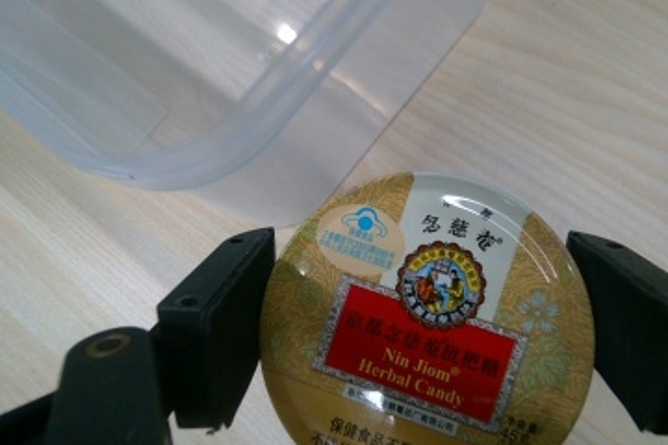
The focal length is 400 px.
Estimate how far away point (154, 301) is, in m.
0.19
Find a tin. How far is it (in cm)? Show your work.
Position in the image: (427, 316)
Edges: (264, 308), (589, 308)
Span in pixels = 589 - 264 = 325 px
Physical span ≈ 5.8 cm
Depth = focal length × physical span / span in pixels = 400 × 5.8 / 325 = 7.1 cm
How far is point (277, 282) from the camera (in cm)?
7.4
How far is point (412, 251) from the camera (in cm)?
7.3
